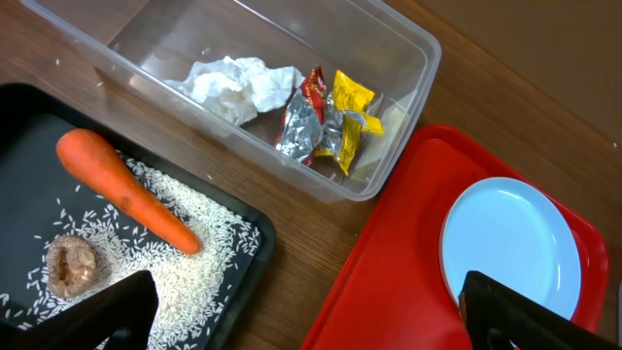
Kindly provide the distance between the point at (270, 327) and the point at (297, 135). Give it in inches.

~7.3in.

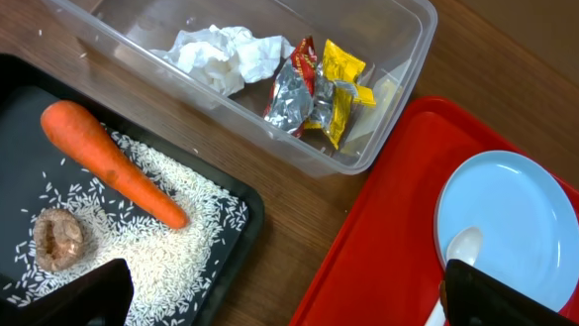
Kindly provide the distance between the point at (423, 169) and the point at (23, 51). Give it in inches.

~16.8in.

